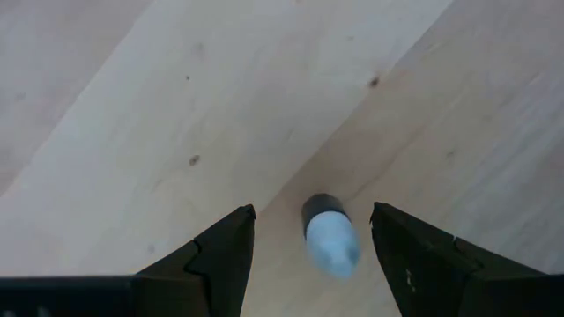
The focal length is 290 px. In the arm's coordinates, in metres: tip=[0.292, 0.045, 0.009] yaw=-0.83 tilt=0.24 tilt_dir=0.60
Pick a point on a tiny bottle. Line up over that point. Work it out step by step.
Tiny bottle: at (332, 239)
Going straight down, the gripper lands at: (310, 211)
Error right in the picture ≈ 0.004 m
Error up in the picture ≈ -0.004 m
Picture right, in the arm's axes = (cos(yaw), sin(yaw)) = (cos(-0.83), sin(-0.83)) = (0.675, -0.738)
Picture up, in the arm's axes = (-sin(yaw), cos(yaw)) = (0.738, 0.675)
Move = error right * picture right + error up * picture up = 0.004 * (0.675, -0.738) + (-0.004) * (0.738, 0.675) = (0.000, -0.006) m
Target = tip + move = (0.292, 0.045) + (0.000, -0.006) = (0.292, 0.039) m
Length of the move = sqrt(0.000^2 + (-0.006)^2) = 0.006 m
Lined up already (within 0.02 m)? 0.006 < 0.02, so yes
